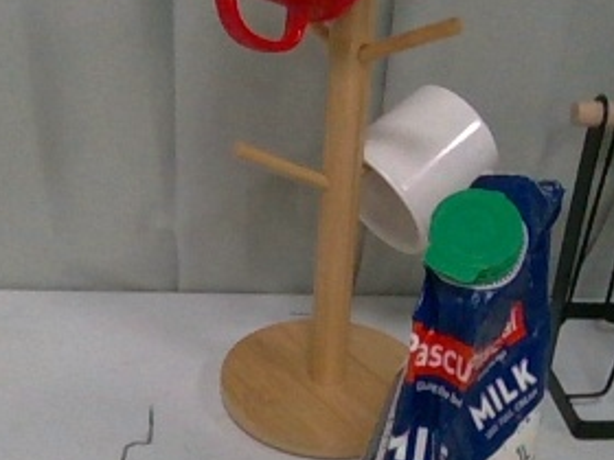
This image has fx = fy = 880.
The camera sees point [457, 200] at a depth of 29.3 cm.
The camera sees the milk at [448, 423] at a depth of 29.7 cm.
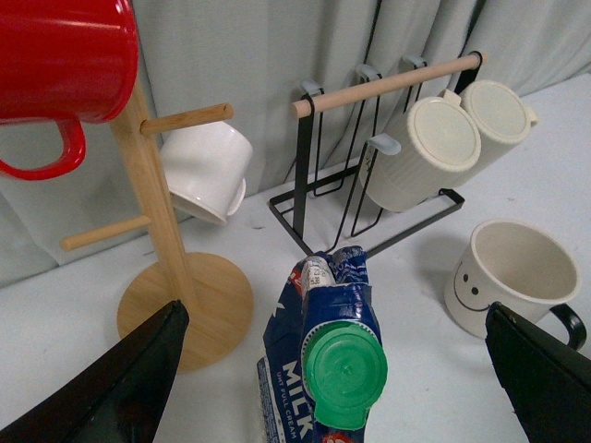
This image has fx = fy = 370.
The camera sees point [289, 29] at a depth of 32.4 cm.
The camera sees the green cap at [343, 369] at a depth of 12.9 cm.
